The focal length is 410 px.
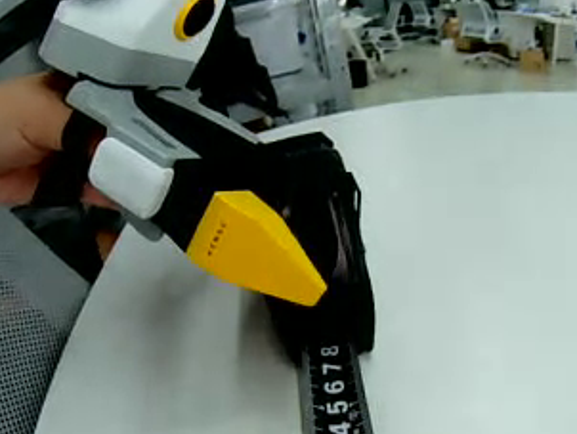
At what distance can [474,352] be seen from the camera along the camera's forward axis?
0.151 metres

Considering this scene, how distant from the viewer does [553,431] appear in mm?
110

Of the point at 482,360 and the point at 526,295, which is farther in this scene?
the point at 526,295

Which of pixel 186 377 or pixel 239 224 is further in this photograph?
pixel 186 377

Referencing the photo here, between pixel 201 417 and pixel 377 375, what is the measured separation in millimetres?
79

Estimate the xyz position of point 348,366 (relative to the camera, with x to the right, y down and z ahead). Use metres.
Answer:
(0.023, 0.058, 0.150)

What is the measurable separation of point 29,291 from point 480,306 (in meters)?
0.305

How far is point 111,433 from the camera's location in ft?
0.529

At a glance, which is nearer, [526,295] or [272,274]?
[272,274]

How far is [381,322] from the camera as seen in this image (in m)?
0.181

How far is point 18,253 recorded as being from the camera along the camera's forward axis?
0.887ft

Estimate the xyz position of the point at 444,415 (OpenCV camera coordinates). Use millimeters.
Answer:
(58, 74, 131)

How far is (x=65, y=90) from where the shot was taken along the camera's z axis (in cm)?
15.0

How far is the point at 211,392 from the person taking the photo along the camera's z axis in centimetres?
16.9

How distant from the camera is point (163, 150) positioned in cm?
14.4

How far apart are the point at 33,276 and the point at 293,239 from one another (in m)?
0.238

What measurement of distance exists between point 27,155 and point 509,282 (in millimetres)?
244

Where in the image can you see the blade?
(341,431)
